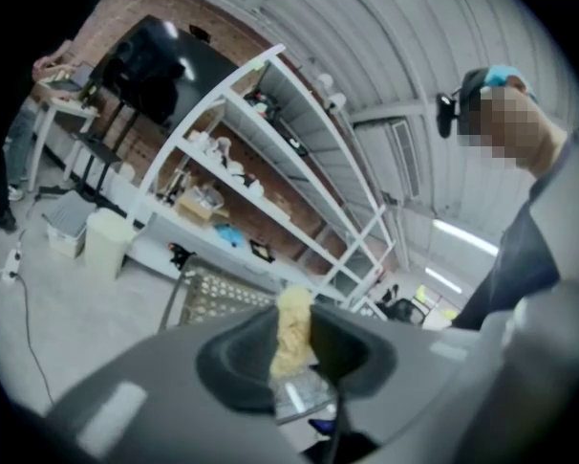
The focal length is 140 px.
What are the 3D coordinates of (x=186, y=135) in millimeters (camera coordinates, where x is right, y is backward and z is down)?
(-952, -1024, -896)

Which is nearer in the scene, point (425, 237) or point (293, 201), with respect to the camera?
point (293, 201)

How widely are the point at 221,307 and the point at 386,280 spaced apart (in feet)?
15.114

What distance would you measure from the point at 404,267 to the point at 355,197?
4052mm

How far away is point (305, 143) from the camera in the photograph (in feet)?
4.811

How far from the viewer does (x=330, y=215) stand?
1747 mm

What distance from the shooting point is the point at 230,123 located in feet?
3.603

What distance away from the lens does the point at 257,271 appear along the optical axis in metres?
1.869

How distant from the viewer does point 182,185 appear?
85.3cm

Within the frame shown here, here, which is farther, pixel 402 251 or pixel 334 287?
pixel 402 251

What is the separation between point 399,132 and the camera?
1.161m

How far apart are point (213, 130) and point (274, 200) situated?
3.079ft

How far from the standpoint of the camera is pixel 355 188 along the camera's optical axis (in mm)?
1566

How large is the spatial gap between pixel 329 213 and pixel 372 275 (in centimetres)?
146.8

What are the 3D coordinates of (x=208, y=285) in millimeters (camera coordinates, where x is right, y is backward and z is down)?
(-314, -498, 207)

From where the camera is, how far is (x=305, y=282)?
5.121 ft

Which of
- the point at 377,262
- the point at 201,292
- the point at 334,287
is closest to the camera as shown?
the point at 201,292
